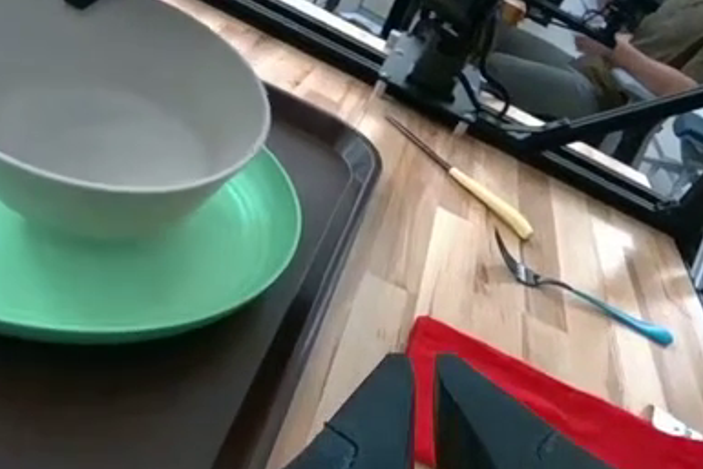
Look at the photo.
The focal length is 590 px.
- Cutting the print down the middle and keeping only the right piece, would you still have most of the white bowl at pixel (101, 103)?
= no
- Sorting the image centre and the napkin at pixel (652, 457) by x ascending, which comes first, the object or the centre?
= the centre
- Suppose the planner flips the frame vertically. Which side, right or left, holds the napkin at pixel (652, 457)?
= right
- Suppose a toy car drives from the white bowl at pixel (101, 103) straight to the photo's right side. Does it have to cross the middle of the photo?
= yes
